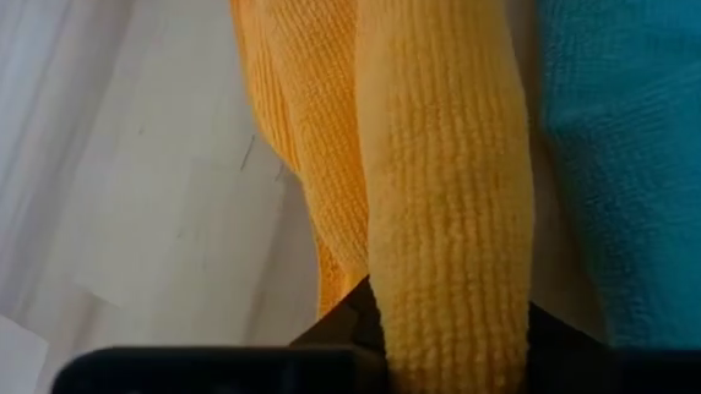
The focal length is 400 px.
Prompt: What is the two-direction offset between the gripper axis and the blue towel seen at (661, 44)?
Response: right: 58 millimetres, then up: 59 millimetres

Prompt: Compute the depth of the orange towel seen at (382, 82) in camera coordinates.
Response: 79 millimetres

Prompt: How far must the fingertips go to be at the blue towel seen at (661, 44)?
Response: 83 millimetres

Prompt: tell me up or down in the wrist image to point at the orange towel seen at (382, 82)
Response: up

